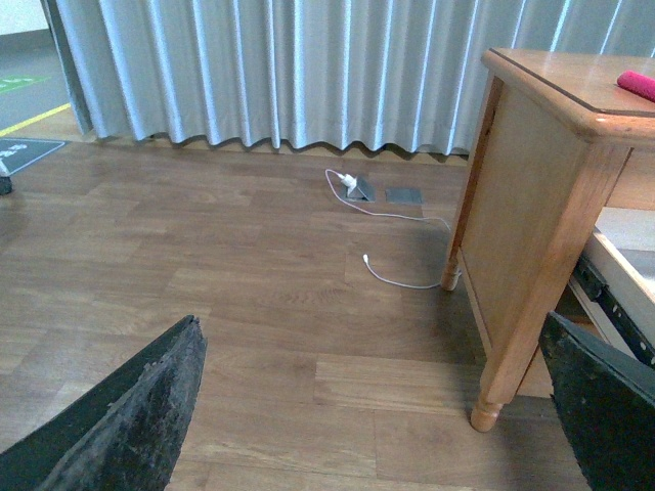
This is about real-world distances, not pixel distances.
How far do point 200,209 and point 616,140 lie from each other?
1.14 meters

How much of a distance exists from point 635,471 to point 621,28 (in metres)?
1.81

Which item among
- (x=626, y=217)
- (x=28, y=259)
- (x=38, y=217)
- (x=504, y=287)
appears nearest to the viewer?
(x=626, y=217)

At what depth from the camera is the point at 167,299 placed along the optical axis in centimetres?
93.7

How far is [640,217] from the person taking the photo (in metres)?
0.43

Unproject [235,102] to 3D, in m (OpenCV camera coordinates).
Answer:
(-0.365, -0.594, 1.626)

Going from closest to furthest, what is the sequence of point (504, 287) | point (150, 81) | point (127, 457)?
point (127, 457) < point (504, 287) < point (150, 81)

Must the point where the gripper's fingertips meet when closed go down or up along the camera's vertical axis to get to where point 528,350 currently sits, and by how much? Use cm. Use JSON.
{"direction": "down", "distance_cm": 11.4}

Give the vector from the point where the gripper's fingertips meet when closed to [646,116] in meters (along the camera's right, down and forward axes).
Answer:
(0.274, -0.139, 0.258)

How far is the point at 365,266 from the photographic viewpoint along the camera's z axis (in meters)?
1.07

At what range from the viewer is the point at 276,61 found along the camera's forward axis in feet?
4.99

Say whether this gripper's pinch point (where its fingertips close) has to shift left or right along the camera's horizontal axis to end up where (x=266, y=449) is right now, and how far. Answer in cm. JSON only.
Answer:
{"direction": "left", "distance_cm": 10.6}

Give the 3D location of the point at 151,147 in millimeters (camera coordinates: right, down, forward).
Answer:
(-738, -436, 1711)

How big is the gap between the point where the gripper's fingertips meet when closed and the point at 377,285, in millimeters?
912

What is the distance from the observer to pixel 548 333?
0.10m

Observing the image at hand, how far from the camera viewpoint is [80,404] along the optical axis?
0.223 ft

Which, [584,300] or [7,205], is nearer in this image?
[584,300]

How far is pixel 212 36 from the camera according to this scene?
148.7 centimetres

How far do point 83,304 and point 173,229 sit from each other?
34.3 cm

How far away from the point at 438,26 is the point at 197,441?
1.52 m

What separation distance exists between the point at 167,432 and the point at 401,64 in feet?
5.53

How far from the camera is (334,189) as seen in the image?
4.780ft

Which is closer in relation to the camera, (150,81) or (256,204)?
(256,204)

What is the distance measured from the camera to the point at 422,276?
3.422ft

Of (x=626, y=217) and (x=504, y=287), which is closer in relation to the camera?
(x=626, y=217)

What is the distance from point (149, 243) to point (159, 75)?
79.0 cm

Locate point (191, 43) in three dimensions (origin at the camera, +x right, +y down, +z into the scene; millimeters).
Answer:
(-497, -763, 1486)
